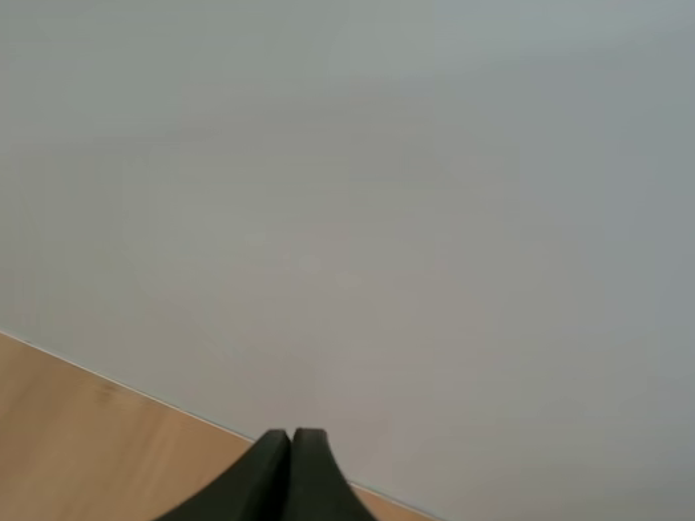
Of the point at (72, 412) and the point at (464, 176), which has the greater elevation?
the point at (464, 176)
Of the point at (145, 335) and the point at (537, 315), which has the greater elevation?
the point at (537, 315)
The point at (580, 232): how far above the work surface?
around 0.300 meters
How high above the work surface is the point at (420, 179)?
around 0.286 meters
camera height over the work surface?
around 0.401 meters
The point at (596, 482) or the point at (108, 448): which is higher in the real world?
the point at (596, 482)
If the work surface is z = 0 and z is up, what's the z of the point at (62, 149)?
around 0.203 meters
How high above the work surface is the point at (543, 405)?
around 0.194 meters
